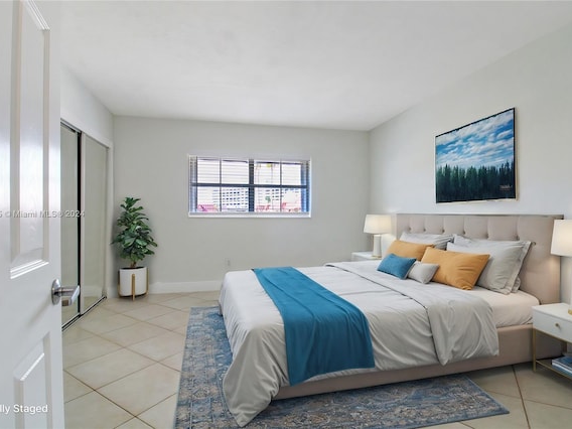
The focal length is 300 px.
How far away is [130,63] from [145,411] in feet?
9.71

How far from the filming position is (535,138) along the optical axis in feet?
8.72

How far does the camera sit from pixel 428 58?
2.90 m

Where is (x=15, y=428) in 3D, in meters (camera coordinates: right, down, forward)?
(-0.58, 0.46, 0.63)

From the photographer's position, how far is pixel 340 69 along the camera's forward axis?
10.1 ft

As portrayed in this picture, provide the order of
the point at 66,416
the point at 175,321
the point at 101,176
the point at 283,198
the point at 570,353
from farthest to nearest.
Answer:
1. the point at 283,198
2. the point at 101,176
3. the point at 175,321
4. the point at 570,353
5. the point at 66,416

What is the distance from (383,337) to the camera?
204 cm

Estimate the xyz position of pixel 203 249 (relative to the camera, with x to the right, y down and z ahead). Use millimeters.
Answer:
(-1302, 548, 4727)

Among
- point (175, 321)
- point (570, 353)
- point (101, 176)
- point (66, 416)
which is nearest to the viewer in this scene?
point (66, 416)

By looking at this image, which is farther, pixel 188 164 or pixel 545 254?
pixel 188 164

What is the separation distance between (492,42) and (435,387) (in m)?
2.83

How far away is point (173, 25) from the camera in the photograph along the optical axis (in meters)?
2.33

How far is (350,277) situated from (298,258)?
81.7 inches

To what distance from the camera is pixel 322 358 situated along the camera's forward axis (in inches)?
74.9

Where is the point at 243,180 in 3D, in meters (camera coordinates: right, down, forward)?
(-0.72, -0.56, 4.98)

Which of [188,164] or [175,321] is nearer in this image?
[175,321]

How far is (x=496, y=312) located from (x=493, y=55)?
2.31 meters

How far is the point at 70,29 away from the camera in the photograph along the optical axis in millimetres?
2337

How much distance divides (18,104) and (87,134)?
3436 mm

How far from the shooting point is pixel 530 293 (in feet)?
8.52

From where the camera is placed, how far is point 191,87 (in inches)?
135

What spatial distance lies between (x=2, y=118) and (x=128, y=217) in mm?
4021

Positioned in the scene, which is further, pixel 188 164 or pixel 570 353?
pixel 188 164
